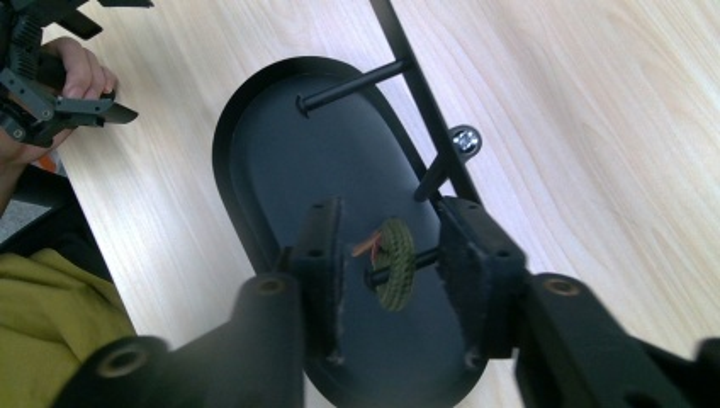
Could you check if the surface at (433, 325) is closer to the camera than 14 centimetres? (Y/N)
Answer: N
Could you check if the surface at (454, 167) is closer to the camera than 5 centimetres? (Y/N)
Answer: N
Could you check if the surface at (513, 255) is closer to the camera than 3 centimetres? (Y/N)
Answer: N
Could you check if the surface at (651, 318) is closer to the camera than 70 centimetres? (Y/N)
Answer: Y
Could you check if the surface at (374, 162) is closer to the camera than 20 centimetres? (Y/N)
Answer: N
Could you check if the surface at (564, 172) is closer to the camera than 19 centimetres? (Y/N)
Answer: N
